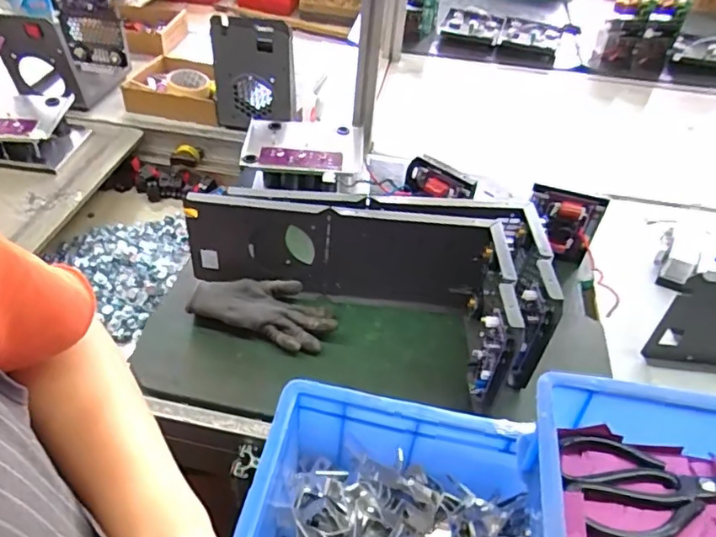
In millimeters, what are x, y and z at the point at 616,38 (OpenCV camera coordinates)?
(635, -567, 1506)

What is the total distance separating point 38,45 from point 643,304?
1158 mm

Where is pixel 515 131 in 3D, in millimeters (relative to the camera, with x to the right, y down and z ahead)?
(418, -365, 1602)

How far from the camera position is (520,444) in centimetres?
48.6

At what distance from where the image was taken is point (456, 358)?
2.367 ft

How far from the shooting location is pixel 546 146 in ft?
5.215

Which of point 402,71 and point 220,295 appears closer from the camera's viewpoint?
point 220,295

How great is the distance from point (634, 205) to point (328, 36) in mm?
1082

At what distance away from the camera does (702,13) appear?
1.720 metres

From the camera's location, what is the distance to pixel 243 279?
75.5 cm

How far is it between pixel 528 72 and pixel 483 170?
312mm

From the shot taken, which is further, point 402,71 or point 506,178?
point 506,178

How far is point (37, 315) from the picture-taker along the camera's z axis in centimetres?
27.6

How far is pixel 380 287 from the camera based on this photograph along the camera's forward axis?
2.572ft

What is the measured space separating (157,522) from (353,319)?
50.9cm

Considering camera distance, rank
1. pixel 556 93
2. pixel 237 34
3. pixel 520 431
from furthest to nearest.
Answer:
pixel 556 93 > pixel 237 34 > pixel 520 431

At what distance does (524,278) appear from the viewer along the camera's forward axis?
733 mm

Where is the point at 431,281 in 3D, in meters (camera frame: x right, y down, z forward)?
(0.096, 0.019, 0.770)

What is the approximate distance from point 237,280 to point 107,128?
55.9 centimetres

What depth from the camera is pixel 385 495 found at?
516mm

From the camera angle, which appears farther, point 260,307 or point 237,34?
point 237,34

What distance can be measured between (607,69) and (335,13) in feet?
2.662

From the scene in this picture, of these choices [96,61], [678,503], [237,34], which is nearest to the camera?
[678,503]
